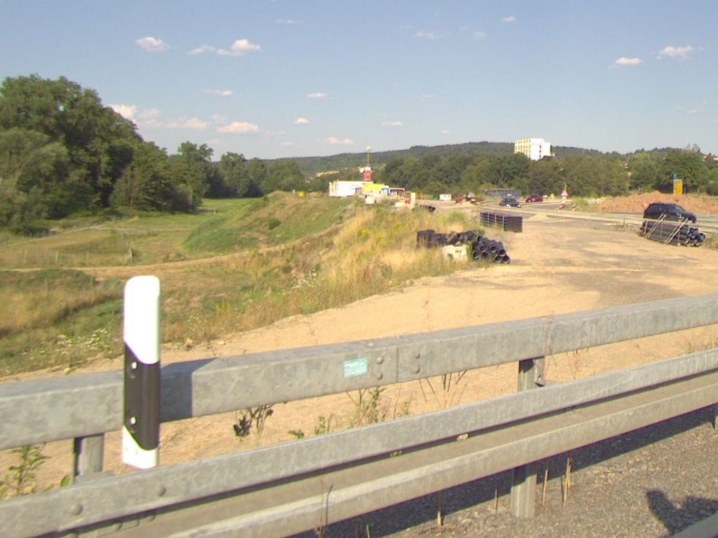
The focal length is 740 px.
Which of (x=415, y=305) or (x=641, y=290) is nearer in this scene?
(x=415, y=305)

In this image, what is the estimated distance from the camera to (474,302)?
55.3ft

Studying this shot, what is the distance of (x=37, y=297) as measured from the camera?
58954mm

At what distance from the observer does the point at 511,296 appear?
58.7ft

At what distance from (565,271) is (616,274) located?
7.72 ft

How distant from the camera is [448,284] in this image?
21711 mm

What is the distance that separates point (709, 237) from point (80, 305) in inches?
1697

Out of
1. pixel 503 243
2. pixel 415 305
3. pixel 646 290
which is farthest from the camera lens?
pixel 503 243

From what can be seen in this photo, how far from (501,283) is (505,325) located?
888 centimetres

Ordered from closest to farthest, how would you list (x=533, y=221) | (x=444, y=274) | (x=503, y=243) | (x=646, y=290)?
(x=646, y=290)
(x=444, y=274)
(x=503, y=243)
(x=533, y=221)

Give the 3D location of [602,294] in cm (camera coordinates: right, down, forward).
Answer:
(624, 67, 1823)

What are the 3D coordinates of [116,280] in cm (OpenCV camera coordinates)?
(-2101, 85, 6958)

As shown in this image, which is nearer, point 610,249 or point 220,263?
point 610,249

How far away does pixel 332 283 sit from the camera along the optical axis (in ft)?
72.4

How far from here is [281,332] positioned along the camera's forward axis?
42.6 ft

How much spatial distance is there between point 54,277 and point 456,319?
2294 inches

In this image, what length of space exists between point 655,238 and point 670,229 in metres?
1.05

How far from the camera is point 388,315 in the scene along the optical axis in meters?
14.7

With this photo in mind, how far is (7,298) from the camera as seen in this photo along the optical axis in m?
58.9

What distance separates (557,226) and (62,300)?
34585mm

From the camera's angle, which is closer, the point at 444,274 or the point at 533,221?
the point at 444,274

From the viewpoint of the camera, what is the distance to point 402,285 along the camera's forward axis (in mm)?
22927

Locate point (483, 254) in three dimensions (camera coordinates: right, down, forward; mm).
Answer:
(5568, -607, 32206)
